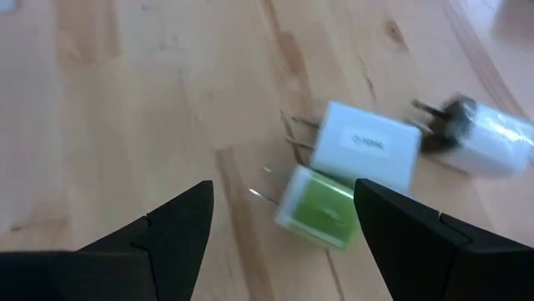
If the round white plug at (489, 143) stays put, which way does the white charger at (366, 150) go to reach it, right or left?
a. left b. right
b
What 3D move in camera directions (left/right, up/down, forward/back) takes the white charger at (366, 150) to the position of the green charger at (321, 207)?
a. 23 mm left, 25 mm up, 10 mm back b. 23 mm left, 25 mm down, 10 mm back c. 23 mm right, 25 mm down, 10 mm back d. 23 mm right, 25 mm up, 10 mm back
b
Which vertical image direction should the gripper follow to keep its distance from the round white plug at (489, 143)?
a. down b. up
a
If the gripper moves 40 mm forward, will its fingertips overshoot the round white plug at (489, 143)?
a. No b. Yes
b
